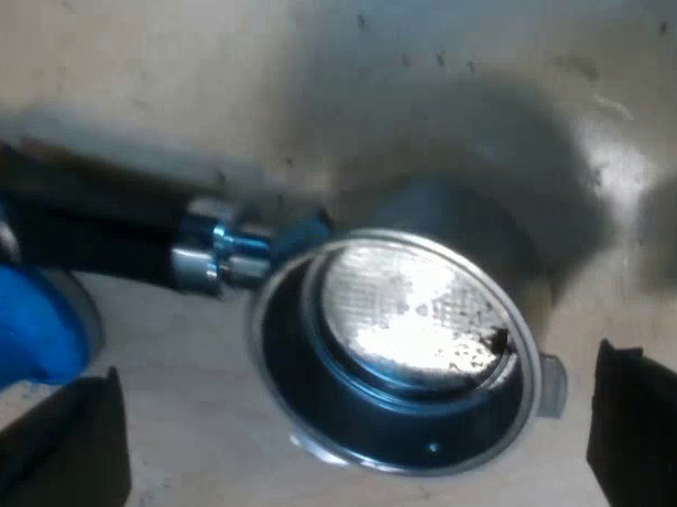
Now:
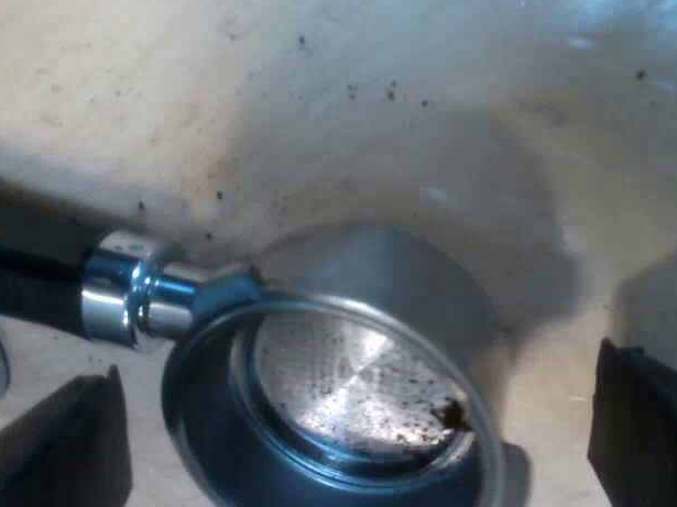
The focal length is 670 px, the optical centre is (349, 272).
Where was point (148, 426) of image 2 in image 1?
[228, 379]
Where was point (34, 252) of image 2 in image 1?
[134, 216]
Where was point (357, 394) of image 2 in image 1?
[413, 328]
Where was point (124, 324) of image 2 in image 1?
[211, 276]
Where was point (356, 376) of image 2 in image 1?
[412, 312]
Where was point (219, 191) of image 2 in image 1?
[289, 158]
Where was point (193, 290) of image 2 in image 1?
[267, 245]
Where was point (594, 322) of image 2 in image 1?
[630, 257]
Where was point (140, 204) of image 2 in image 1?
[220, 174]
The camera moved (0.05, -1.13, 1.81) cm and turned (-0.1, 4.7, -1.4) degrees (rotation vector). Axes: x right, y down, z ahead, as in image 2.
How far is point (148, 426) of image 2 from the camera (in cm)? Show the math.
Same point in image 1: (228, 379)
Lens distortion: small
With the camera's turn undone = (228, 379) rotated by (0.1, -4.7, 1.4) degrees = (168, 376)
Parallax in y = 376 − 426 = -50 px
Pixels from centre = 376 − 272 = 104 px
Depth = (focal length × move down − pixels from centre × move ahead) / parallax = (670 × (-1.13) − 104 × 1.81) / (-50) = (-757.1 − 188.24) / (-50) = -945.34 / (-50) = 18.9 cm
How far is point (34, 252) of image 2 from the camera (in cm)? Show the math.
Same point in image 1: (134, 216)
Lens distortion: small
With the camera's turn undone = (134, 216) rotated by (0.1, -4.7, 1.4) degrees = (73, 207)
Parallax in y = 207 − 252 = -45 px
Pixels from centre = 207 − 272 = -65 px
Depth = (focal length × move down − pixels from centre × move ahead) / parallax = (670 × (-1.13) − (-65) × 1.81) / (-45) = (-757.1 − (-117.65)) / (-45) = -639.45 / (-45) = 14.2 cm
